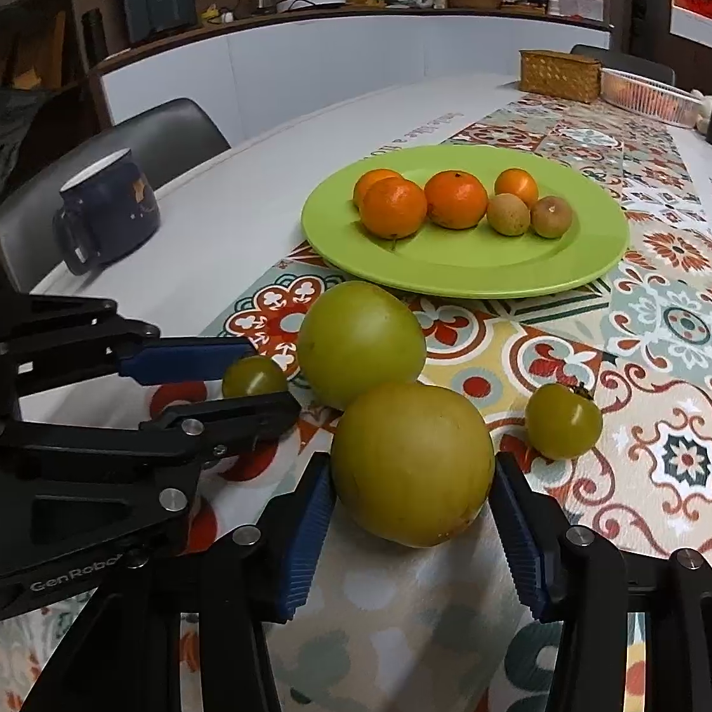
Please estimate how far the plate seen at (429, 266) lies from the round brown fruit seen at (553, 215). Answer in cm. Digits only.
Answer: 8.7
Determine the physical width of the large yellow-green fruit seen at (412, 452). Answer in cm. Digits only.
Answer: 4.6
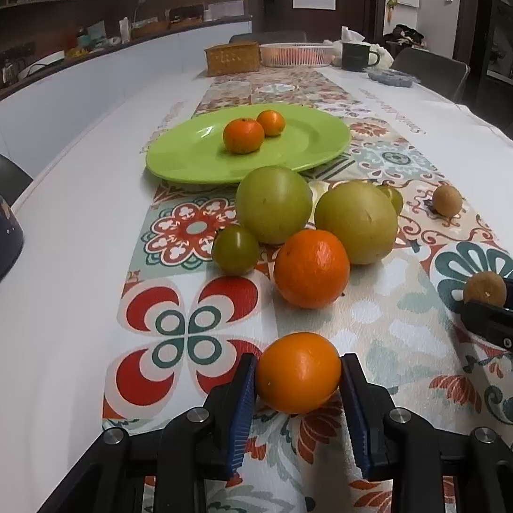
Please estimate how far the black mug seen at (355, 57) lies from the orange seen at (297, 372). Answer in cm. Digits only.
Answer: 92.4
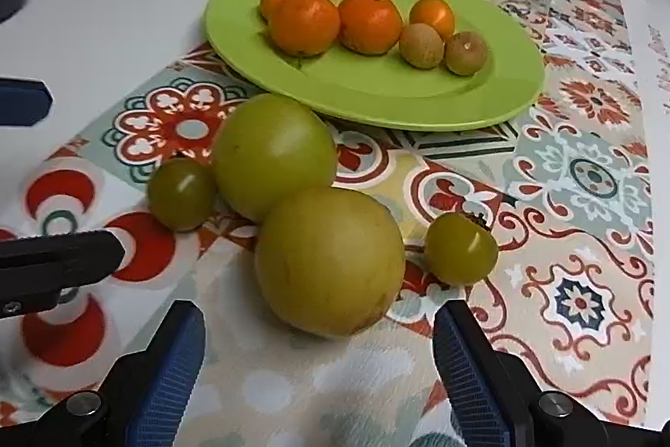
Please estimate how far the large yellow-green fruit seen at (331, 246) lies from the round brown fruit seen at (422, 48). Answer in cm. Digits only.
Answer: 17.1
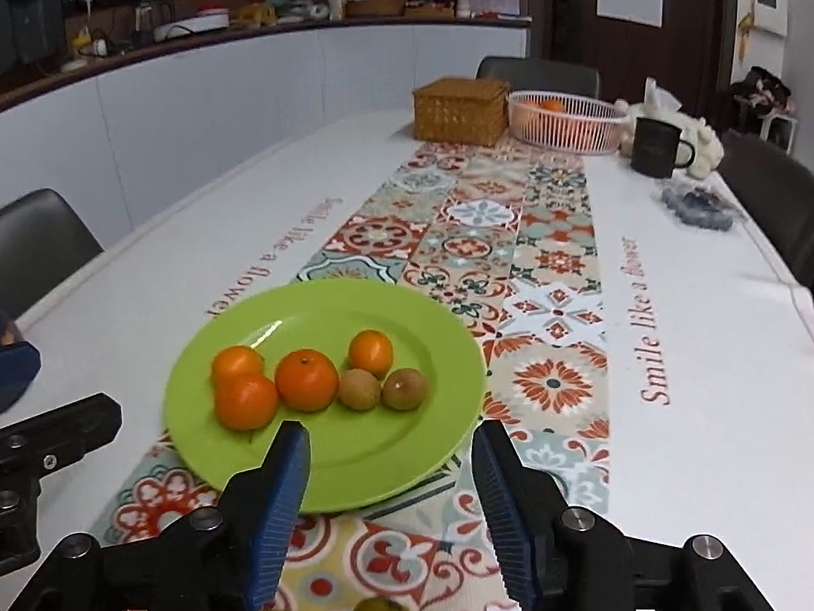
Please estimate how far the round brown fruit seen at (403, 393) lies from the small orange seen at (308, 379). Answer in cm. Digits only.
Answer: 5.9
